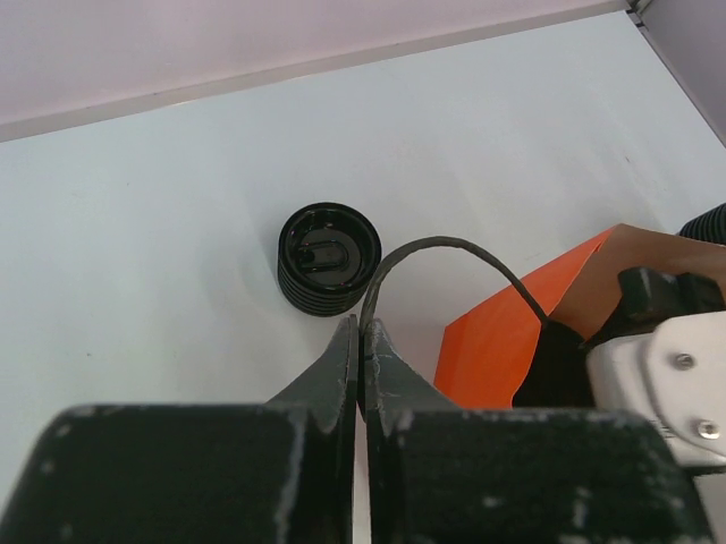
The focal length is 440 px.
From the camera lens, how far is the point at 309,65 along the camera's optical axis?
54.6cm

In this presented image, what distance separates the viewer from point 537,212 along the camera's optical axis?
53.3 cm

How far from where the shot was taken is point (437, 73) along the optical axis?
0.579 meters

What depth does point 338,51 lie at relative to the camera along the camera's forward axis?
1.835ft

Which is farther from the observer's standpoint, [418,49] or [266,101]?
[418,49]

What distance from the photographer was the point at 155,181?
0.456 meters

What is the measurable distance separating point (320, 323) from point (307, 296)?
0.202ft

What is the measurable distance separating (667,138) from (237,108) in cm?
58.4

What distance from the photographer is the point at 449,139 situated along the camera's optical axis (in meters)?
0.545

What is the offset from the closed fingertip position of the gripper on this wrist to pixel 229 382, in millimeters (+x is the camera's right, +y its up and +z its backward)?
(-124, -80, -255)

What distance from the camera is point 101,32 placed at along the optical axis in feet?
1.352

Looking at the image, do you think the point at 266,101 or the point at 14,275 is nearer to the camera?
the point at 14,275

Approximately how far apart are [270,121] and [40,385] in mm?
345

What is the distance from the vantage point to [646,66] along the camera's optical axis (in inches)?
26.12

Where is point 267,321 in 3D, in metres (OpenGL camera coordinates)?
(-0.097, -0.044, -0.429)

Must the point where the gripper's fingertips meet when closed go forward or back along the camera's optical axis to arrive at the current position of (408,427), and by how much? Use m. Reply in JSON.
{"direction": "back", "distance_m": 0.115}

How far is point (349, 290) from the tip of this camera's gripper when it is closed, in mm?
233

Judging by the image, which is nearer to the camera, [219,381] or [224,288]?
[219,381]

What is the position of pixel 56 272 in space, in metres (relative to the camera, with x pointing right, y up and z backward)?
(-0.289, 0.003, -0.408)

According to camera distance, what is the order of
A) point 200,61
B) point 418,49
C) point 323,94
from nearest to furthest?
point 200,61, point 323,94, point 418,49

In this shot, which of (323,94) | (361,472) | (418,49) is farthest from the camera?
(418,49)

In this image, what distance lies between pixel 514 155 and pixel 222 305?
15.46 inches

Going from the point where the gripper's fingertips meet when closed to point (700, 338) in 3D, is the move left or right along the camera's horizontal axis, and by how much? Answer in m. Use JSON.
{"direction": "right", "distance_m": 0.111}

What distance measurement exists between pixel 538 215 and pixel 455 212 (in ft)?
0.349

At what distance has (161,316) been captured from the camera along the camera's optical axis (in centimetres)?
41.2

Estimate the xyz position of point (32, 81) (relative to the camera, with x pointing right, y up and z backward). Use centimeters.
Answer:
(-32.5, 18.9, -42.7)

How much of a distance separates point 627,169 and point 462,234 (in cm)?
27.1
